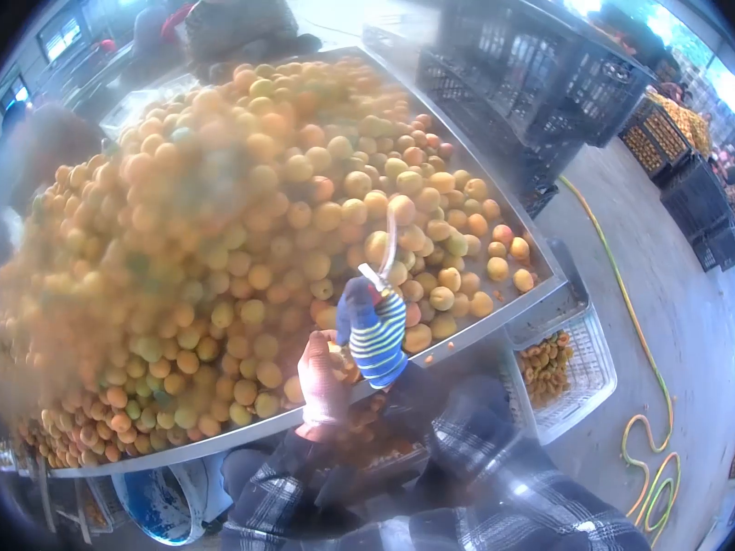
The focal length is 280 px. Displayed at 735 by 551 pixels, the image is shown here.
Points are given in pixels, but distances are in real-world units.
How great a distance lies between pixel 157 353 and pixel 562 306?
0.951m

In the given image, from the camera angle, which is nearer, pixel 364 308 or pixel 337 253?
pixel 364 308

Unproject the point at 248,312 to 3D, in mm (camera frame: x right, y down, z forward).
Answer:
(-195, 59, 432)

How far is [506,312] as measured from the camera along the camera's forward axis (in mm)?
443

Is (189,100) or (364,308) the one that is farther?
(189,100)

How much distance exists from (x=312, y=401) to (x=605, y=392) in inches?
30.98

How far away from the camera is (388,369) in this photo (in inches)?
11.74

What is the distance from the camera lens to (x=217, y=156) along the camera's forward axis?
367 millimetres

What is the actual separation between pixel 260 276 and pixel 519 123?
59.1 centimetres

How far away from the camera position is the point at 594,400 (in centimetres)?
54.0

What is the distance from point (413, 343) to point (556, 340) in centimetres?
59.1

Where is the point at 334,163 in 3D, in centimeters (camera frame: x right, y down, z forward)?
(-5.5, -18.5, 44.0)

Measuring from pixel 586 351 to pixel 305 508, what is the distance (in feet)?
2.789

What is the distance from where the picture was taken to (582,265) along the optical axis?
0.999 meters

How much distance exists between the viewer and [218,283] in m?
0.433

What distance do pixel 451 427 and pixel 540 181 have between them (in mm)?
807

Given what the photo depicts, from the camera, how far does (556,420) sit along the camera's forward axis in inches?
22.03

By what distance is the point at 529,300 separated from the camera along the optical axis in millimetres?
450

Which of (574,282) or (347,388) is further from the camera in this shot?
(574,282)

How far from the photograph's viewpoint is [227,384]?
41.8cm

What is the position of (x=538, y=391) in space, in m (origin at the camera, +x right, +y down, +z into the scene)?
(0.533, 0.359, 0.710)

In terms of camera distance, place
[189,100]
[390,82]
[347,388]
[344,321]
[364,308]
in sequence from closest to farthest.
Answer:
[364,308] < [344,321] < [347,388] < [189,100] < [390,82]

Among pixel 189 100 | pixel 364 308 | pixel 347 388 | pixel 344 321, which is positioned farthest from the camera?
pixel 189 100
